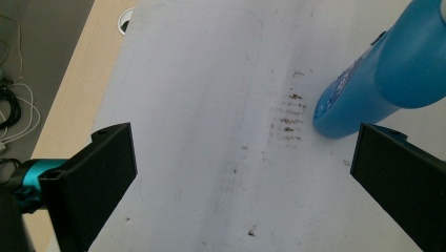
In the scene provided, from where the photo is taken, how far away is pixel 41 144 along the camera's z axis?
1.115 ft

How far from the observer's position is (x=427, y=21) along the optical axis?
0.420ft

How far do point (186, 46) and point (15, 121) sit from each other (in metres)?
1.149

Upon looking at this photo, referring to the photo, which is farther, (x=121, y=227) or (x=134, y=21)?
(x=134, y=21)

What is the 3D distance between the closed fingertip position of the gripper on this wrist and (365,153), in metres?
0.053

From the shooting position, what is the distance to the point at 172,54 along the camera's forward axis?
330mm

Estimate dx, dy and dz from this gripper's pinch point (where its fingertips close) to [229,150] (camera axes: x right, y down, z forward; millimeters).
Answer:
(-2, 24, 180)

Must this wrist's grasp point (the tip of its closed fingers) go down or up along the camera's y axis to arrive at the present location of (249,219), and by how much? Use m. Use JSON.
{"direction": "down", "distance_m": 0.106}

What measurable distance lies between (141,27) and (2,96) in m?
1.165

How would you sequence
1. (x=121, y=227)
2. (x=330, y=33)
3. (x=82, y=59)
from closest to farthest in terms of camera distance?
(x=121, y=227), (x=330, y=33), (x=82, y=59)

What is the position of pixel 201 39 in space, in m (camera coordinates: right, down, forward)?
(-0.032, -0.126, 0.331)

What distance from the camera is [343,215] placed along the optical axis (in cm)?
26.6

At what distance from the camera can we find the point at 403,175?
0.241 ft

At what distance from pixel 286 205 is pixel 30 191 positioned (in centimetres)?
25.8

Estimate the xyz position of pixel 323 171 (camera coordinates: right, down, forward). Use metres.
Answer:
(0.122, 0.056, 0.278)

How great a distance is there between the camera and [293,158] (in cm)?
28.4

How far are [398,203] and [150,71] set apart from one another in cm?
31.6

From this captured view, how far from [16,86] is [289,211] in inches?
53.87

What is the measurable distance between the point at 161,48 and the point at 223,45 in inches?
3.59

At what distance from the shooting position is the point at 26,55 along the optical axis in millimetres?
1115

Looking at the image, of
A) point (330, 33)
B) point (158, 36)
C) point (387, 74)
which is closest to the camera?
point (387, 74)

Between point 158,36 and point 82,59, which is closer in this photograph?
point 158,36

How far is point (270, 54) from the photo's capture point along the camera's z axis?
0.316 metres

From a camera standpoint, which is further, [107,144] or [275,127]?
[275,127]

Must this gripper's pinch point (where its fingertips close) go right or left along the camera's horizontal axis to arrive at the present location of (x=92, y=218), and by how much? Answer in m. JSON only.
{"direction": "left", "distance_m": 0.048}

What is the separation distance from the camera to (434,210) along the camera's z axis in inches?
2.49

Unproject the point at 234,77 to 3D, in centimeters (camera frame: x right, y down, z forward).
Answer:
(1.5, -6.7, 31.4)
